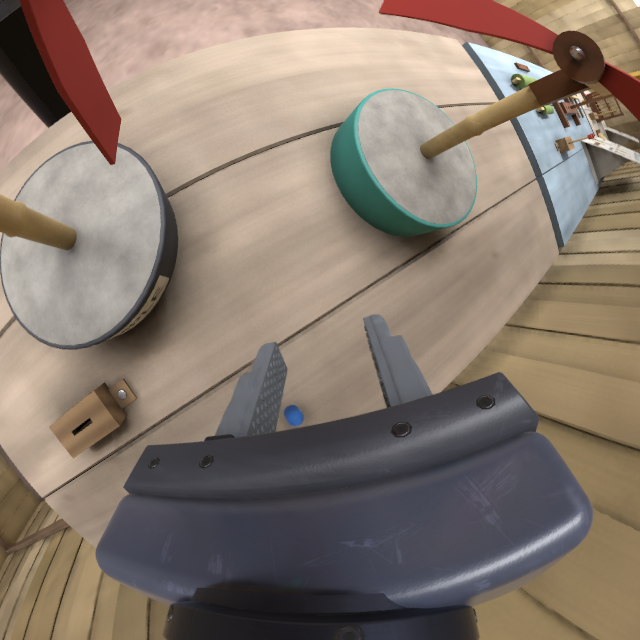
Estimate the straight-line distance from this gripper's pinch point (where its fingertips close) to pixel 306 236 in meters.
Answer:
0.151

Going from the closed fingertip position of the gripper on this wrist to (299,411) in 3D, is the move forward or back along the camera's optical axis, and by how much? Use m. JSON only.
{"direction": "forward", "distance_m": 0.110}

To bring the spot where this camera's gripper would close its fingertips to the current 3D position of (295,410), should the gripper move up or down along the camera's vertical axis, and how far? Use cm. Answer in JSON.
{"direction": "down", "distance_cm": 7.6}

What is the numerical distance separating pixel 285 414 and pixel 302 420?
2.0 centimetres

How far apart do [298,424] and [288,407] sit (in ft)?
0.076

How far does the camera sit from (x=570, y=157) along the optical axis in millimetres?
524

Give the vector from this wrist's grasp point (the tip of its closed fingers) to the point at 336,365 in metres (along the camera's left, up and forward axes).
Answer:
(-0.015, -0.034, 0.138)

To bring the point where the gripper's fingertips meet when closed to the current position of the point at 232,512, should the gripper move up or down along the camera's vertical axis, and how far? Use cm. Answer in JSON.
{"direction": "down", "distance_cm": 2.6}

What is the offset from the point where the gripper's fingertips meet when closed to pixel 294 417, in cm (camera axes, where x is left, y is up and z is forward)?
(2.7, -8.1, 10.4)

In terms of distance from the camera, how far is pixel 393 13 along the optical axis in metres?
0.092

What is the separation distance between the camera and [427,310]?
329 mm

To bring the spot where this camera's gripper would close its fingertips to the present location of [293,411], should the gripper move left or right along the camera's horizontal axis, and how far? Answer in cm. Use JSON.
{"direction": "left", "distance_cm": 2.8}

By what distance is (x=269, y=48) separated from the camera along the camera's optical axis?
22.7 centimetres

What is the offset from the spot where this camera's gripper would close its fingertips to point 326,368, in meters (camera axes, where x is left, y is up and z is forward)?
(-0.005, -0.037, 0.134)

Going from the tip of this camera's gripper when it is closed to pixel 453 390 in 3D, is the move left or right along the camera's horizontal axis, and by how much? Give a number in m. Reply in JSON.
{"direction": "right", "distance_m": 0.031}

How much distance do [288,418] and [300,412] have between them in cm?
1.3

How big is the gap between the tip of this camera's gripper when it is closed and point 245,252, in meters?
0.143

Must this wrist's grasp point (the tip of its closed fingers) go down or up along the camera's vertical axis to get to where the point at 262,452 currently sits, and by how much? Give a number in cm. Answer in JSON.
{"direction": "down", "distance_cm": 1.9}

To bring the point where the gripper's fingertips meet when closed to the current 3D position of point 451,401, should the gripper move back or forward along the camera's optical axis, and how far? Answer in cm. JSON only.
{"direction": "back", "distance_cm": 9.7}

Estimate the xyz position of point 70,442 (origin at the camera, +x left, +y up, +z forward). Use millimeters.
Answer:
(244, -120, 176)
